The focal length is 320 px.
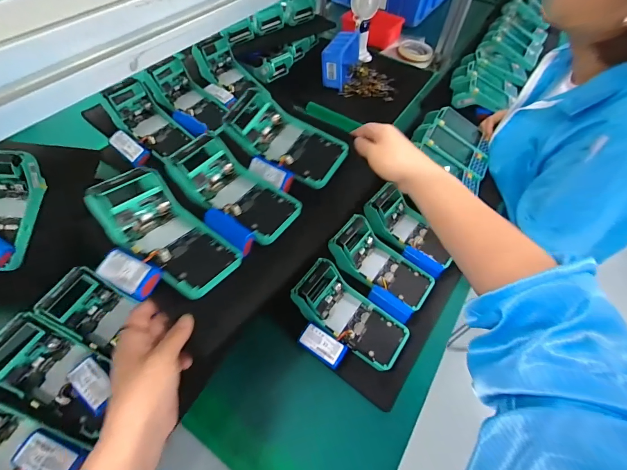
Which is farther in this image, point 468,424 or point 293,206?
point 468,424

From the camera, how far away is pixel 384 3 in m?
1.079

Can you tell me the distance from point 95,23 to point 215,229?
0.226 metres

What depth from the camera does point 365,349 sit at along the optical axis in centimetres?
45.0

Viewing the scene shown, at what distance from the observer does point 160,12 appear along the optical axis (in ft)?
0.730

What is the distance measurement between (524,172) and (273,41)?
712mm

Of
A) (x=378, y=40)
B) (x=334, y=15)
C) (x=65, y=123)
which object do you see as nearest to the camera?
(x=65, y=123)

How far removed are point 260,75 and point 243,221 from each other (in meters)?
0.583

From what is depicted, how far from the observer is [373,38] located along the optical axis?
39.88 inches

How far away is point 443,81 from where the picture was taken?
905 millimetres

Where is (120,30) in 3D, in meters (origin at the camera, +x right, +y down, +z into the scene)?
(-0.126, -0.134, 0.208)

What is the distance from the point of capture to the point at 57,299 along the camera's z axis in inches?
15.95

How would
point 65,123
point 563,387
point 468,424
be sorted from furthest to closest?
point 65,123, point 468,424, point 563,387

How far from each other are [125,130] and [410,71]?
0.751 metres

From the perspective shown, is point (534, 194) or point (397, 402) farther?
point (534, 194)

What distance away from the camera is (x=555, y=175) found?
19.75 inches

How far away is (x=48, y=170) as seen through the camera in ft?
1.870

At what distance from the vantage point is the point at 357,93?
2.690 feet

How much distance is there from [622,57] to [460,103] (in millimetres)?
374

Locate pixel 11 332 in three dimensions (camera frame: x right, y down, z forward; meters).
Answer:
(-0.358, 0.115, 0.378)

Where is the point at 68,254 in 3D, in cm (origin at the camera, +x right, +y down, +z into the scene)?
(-46.9, 3.8, 61.1)

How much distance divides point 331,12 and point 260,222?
114.2cm

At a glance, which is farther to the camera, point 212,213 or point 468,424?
point 468,424
